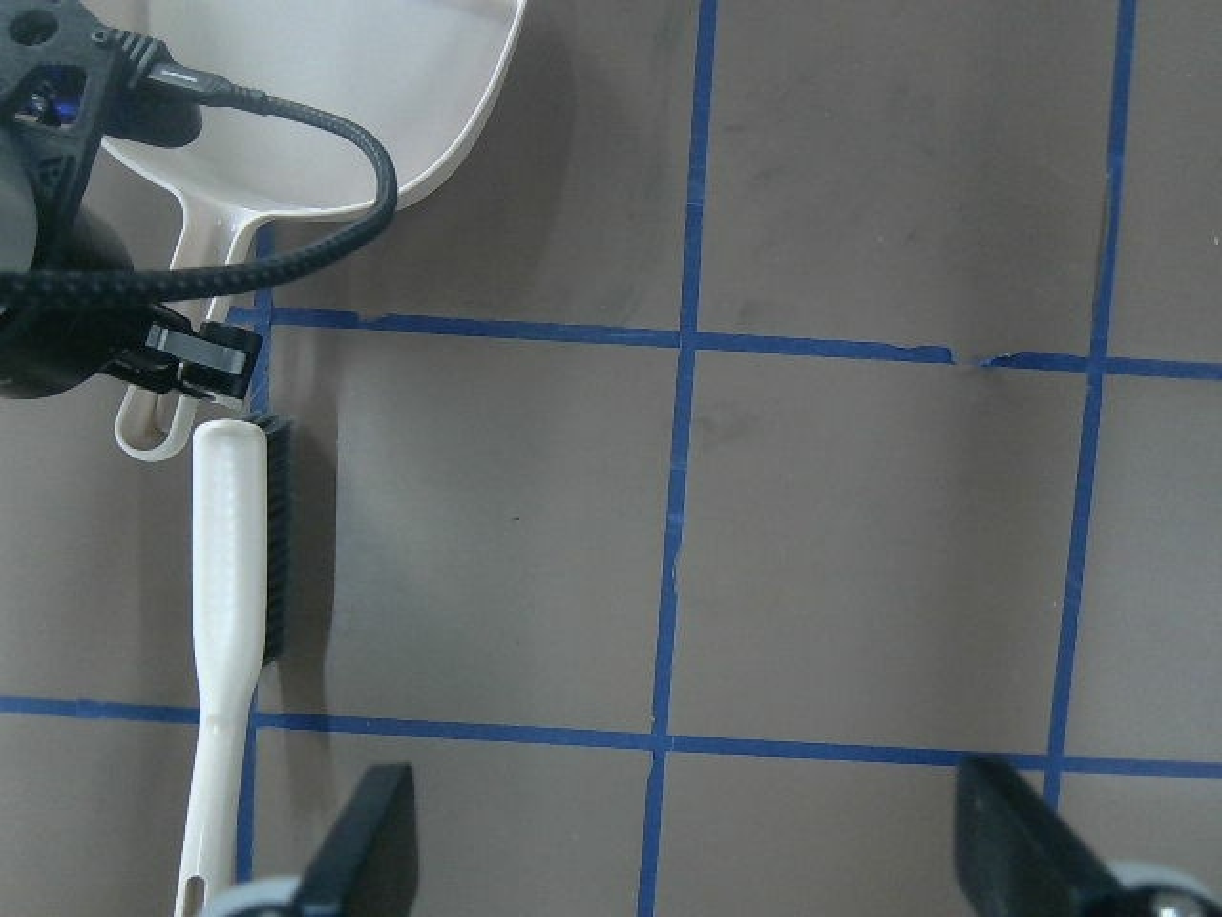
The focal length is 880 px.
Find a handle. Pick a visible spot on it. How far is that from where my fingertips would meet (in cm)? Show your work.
Where the fingertips would meet: pixel (682, 784), depth ≈ 16.0 cm
Handle: pixel (231, 447), depth ≈ 45.6 cm
Forward = object depth − fingertip depth = 45.6 − 16.0 = 29.6 cm
Right of the fingertips ≈ -21.3 cm
Down from the fingertips ≈ -6.2 cm
Total distance = √(forward² + right² + down²) = √(29.6² + (-21.3)² + (-6.2)²) = 37.0 cm
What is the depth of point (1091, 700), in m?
0.53
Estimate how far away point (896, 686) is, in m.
0.52
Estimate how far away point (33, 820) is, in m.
0.53
